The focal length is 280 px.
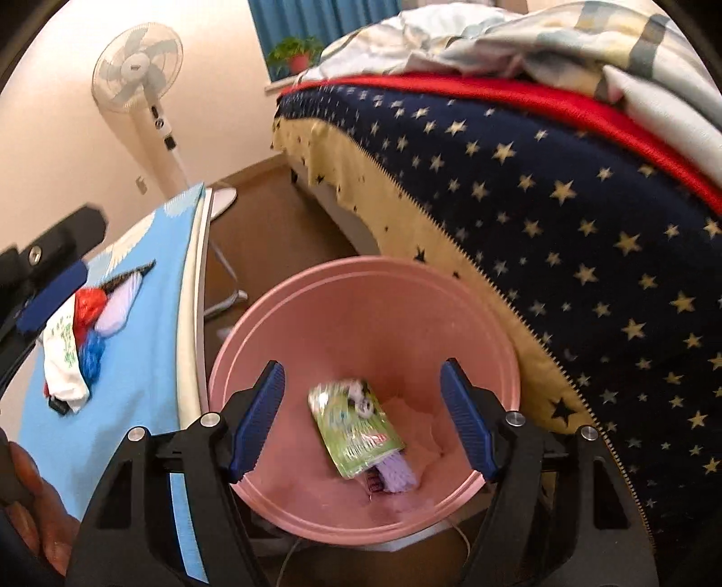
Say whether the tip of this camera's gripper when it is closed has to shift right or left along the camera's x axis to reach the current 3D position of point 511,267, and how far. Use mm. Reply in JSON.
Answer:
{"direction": "right", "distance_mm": 96}

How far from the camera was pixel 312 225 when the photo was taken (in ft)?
3.049

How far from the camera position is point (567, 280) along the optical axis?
120 millimetres

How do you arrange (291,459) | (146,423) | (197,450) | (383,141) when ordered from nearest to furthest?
(197,450) → (146,423) → (383,141) → (291,459)

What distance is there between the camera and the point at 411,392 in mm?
394

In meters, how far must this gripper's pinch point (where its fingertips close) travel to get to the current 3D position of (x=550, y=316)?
0.118

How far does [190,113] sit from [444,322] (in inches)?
60.56

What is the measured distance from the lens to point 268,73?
1048mm

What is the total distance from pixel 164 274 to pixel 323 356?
227mm

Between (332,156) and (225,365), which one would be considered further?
(332,156)

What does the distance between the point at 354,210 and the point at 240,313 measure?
44.7 centimetres

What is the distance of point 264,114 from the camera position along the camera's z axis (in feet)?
3.921

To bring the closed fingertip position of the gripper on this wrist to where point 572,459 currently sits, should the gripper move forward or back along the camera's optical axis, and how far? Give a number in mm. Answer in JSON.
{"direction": "back", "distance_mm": 77}

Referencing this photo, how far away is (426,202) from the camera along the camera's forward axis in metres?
0.209

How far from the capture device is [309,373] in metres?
0.326

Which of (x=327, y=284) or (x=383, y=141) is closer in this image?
(x=383, y=141)

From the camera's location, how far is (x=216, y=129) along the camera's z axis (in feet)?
3.684

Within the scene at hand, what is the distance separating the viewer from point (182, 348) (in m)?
0.188

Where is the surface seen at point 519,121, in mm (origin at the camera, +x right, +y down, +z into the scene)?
(86, -95, 110)

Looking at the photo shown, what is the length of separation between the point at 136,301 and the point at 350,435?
12.79 inches

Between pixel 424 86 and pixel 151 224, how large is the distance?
542mm

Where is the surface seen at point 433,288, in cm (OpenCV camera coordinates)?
(6.8, -0.8, 25.1)

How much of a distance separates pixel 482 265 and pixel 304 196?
104.7 cm

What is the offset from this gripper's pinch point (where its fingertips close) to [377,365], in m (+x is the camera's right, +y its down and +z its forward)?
(0.021, 0.056, 0.240)

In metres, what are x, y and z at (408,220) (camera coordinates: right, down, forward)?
(0.046, -0.075, 0.260)

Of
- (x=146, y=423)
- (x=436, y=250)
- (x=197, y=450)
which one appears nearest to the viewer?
(x=197, y=450)

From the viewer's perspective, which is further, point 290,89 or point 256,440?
point 290,89
